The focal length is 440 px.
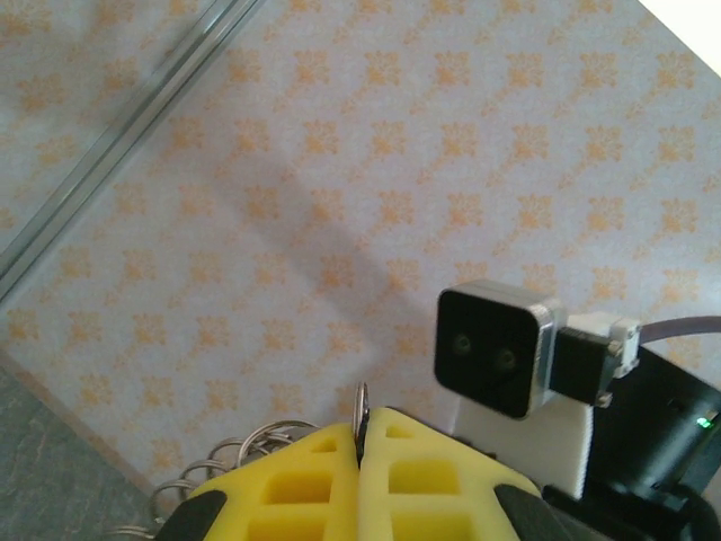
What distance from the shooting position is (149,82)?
57.7 cm

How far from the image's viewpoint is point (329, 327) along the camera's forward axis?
63.0 centimetres

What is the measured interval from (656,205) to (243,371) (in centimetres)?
61.3

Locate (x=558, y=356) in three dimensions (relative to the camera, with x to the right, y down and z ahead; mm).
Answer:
(71, 30, 154)

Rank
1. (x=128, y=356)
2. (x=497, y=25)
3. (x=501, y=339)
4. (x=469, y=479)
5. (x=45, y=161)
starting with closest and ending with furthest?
(x=469, y=479)
(x=501, y=339)
(x=45, y=161)
(x=497, y=25)
(x=128, y=356)

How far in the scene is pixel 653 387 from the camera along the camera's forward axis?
19.5 cm

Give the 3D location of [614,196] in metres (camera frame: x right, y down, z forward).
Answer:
(0.350, -0.101, 0.593)

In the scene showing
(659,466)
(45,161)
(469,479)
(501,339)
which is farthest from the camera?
(45,161)

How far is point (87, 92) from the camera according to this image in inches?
20.21

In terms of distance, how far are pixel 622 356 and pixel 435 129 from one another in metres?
0.495

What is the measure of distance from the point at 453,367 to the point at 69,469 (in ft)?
1.943

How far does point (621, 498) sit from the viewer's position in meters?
0.202

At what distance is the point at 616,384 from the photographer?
203 mm

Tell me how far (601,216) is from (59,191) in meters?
0.736

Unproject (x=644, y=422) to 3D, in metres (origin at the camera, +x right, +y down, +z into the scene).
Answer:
(0.129, 0.067, 0.195)

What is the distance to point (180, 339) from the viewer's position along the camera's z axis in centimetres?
63.9

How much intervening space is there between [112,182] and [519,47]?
1.929 ft

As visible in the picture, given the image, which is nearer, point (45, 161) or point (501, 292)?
point (501, 292)

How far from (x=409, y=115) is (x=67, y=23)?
396 millimetres

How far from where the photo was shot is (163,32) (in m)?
0.536

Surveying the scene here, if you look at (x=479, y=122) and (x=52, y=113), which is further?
(x=479, y=122)

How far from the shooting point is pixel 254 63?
23.71 inches

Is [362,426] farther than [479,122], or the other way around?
[479,122]
